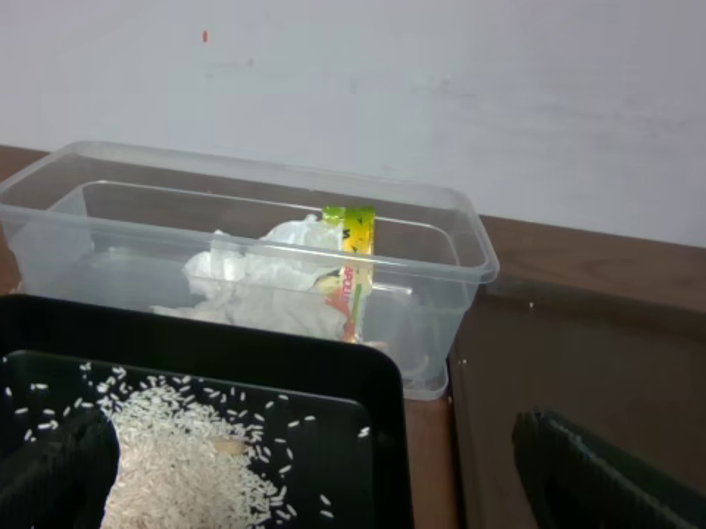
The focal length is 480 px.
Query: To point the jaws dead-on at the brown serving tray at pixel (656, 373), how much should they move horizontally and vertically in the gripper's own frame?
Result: Right 276 mm / down 173 mm.
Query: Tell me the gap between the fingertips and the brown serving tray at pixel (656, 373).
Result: 400 mm.
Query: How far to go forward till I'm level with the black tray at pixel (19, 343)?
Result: 193 mm.
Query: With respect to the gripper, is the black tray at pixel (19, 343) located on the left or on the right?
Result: Left.
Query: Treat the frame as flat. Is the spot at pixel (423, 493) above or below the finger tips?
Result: Below.
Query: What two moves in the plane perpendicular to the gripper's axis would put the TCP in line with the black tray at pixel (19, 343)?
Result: Left 198 mm / down 116 mm.
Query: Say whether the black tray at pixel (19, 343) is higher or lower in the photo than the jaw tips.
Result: Higher.
